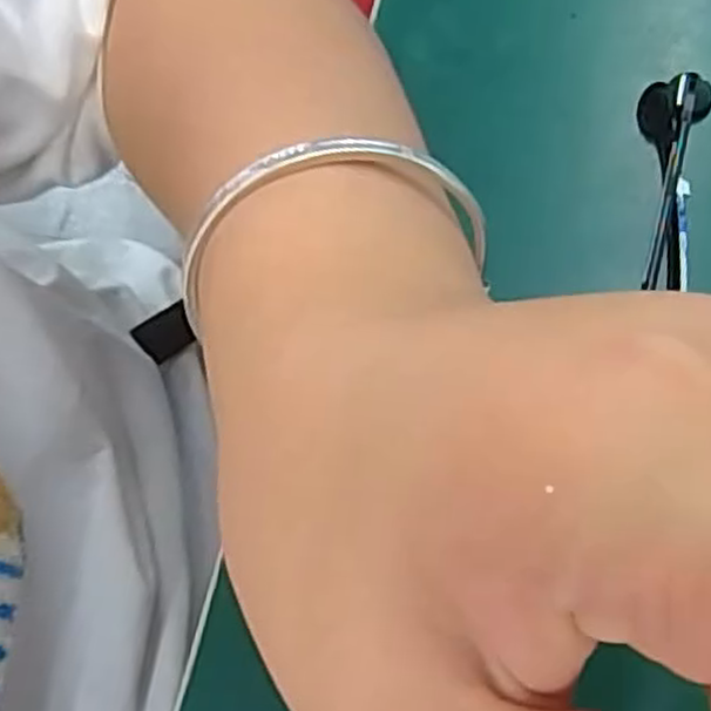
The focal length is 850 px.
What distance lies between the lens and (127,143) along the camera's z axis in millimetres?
249

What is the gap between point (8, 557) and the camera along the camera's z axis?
0.274 m

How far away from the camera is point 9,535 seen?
274 mm

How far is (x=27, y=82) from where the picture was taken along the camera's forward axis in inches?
9.28

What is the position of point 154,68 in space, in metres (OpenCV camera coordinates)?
(-0.047, -0.074, 0.238)

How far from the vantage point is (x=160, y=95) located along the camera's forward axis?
24.2cm

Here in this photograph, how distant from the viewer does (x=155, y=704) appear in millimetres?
347

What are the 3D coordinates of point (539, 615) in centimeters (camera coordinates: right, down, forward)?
(1.9, 2.6, 8.2)

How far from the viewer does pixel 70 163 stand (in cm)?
27.0

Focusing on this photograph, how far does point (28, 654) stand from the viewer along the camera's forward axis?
32.3 centimetres

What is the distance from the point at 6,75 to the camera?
9.28 inches

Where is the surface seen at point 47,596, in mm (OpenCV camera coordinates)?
(-99, 83, 324)
